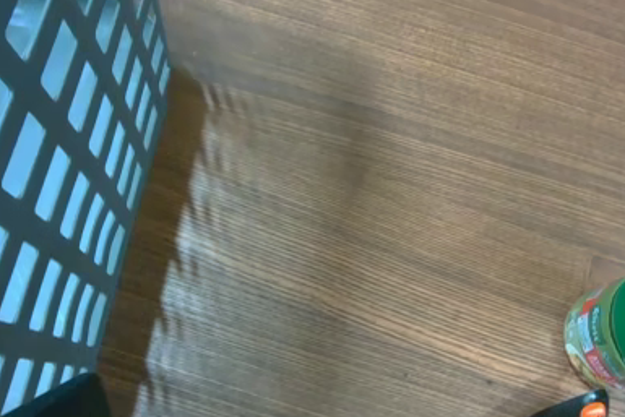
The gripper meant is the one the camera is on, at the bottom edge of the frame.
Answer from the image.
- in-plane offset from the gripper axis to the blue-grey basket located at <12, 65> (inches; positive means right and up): (-4, 2)
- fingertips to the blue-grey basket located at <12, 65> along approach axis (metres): 0.09
